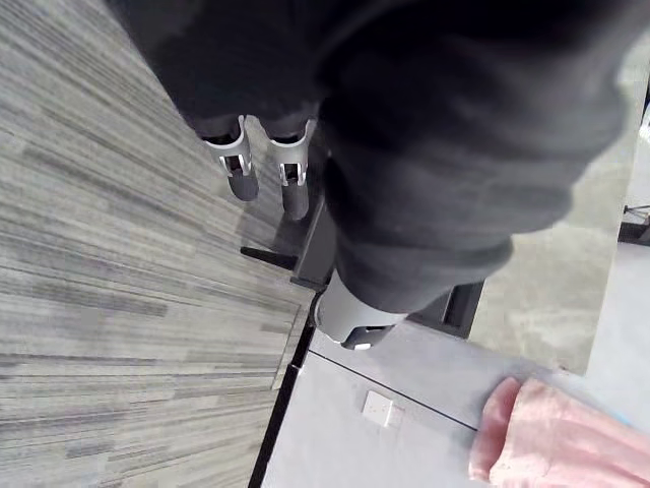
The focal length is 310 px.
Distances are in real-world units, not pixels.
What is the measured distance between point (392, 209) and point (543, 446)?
2.954 feet

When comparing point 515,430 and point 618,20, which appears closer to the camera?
point 618,20

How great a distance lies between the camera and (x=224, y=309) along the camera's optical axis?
0.846 metres

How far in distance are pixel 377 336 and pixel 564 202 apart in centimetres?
9.3

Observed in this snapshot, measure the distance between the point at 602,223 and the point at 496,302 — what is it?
180mm

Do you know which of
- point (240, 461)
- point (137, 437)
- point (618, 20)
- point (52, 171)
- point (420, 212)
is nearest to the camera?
point (618, 20)

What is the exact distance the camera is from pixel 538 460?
2.336ft

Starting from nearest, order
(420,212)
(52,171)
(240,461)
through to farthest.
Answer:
(420,212) < (52,171) < (240,461)

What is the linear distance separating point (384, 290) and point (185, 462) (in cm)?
102.0

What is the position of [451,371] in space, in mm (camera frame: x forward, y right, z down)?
(913, 353, 348)

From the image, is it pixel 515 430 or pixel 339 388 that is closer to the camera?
pixel 515 430

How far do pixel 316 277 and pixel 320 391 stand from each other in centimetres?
60.6

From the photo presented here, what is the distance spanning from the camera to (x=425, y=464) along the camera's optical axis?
88.5cm

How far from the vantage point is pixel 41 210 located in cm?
51.3

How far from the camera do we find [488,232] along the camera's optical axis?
64 mm

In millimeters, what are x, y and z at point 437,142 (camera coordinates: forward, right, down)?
(51, 18, -19)

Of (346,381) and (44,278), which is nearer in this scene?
(44,278)

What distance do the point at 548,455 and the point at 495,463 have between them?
0.131 metres

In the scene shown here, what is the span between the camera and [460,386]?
89.0 cm

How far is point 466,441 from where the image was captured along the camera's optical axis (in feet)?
2.779

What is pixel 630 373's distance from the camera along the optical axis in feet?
2.342

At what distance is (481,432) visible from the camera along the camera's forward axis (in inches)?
31.79

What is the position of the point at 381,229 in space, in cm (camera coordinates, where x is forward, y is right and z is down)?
(7.0, 1.1, -0.6)
